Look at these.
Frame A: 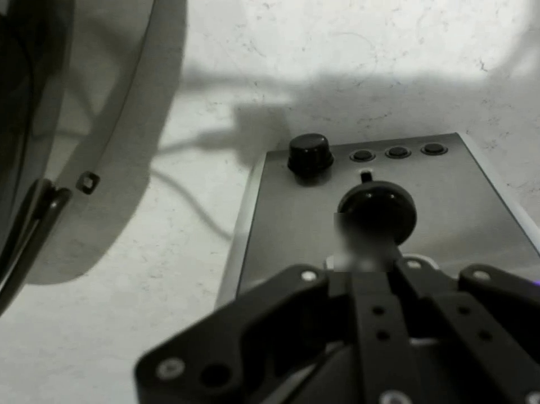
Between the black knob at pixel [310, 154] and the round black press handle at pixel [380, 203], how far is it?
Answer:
approx. 92mm
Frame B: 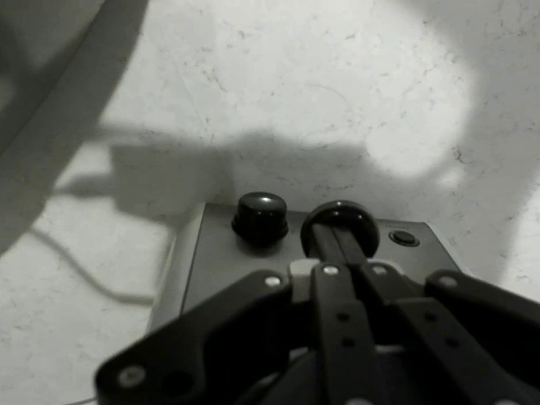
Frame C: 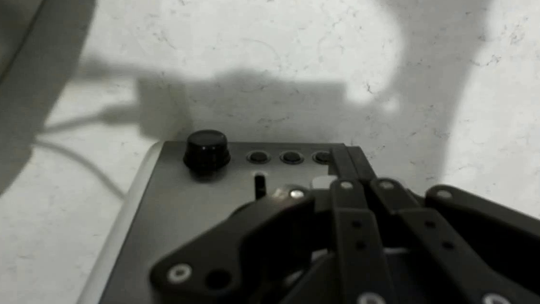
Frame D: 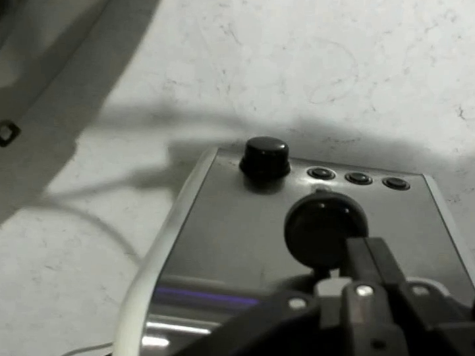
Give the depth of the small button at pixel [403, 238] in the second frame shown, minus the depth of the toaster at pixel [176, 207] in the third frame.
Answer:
36mm
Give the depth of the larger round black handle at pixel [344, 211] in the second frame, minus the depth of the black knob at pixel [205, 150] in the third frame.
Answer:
-42mm
